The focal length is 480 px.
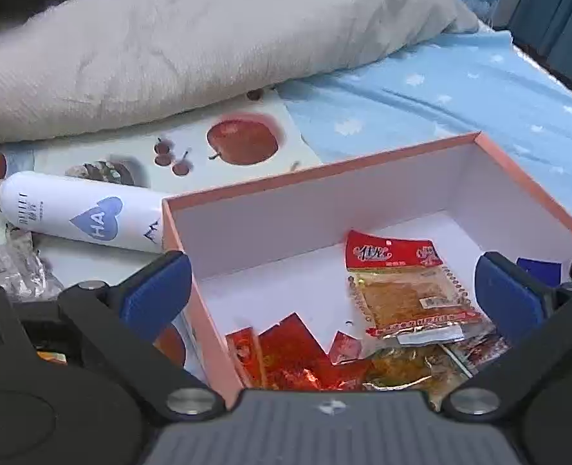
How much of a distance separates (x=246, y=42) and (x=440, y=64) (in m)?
0.389

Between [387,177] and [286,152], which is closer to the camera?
[387,177]

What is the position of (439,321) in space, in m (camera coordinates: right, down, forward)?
(0.123, 0.076, 0.378)

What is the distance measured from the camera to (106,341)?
8.1 centimetres

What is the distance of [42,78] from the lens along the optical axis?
476 mm

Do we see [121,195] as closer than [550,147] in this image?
Yes

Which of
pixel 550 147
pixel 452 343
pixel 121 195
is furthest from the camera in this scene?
pixel 550 147

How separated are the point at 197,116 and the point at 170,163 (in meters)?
0.090

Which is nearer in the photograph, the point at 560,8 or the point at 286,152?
the point at 286,152

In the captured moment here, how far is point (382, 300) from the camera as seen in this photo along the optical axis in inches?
16.49

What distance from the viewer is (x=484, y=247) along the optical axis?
1.668 ft

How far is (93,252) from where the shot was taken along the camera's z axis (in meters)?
0.438

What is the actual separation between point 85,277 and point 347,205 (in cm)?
25.5

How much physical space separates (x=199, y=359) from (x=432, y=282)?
0.217 meters

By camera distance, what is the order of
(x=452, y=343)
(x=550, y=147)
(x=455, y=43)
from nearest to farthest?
(x=452, y=343) → (x=550, y=147) → (x=455, y=43)

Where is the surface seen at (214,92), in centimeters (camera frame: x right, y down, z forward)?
(-8.8, -16.7, 56.3)

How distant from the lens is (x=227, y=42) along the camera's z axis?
566 mm

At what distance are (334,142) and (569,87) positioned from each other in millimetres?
2047

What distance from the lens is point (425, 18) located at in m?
0.758

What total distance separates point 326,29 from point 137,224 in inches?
15.27

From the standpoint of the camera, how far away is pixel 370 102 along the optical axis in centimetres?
66.4

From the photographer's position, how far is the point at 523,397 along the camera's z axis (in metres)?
0.063

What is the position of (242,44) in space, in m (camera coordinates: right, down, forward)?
(-0.057, -0.232, 0.569)
